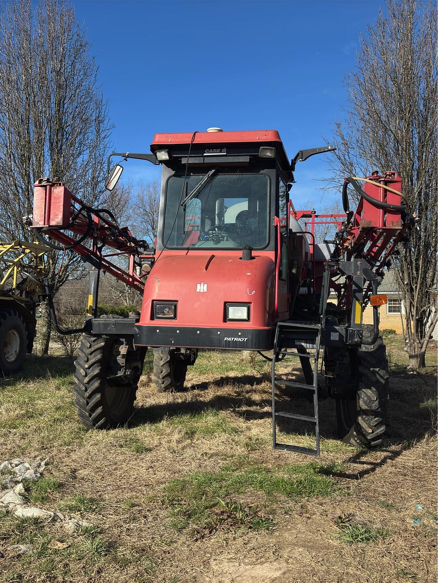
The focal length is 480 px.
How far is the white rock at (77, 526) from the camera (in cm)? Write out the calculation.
Opposite edges: (62, 527), (92, 524)
True size: about 19.9 cm
Size in the image = sqrt((92 - 62)^2 + (527 - 524)^2) = 30 px
Distance from the camera = focal length * true size / size in the image = 480 * 19.9 / 30 = 318.4 cm
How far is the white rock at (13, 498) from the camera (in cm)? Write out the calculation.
Opposite edges: (0, 499), (23, 499)
True size: about 17.7 cm
Size in the image = 23 - 0 = 23 px
Distance from the camera = focal length * true size / size in the image = 480 * 17.7 / 23 = 369.4 cm
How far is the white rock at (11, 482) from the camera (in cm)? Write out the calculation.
Opposite edges: (3, 482), (20, 482)
True size: about 14.1 cm
Size in the image = 20 - 3 = 17 px
Distance from the camera = focal length * true size / size in the image = 480 * 14.1 / 17 = 398.1 cm
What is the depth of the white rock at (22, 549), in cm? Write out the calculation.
Opposite edges: (9, 549), (33, 549)
True size: about 14.7 cm
Size in the image = 33 - 9 = 24 px
Distance from the camera = focal length * true size / size in the image = 480 * 14.7 / 24 = 294.0 cm
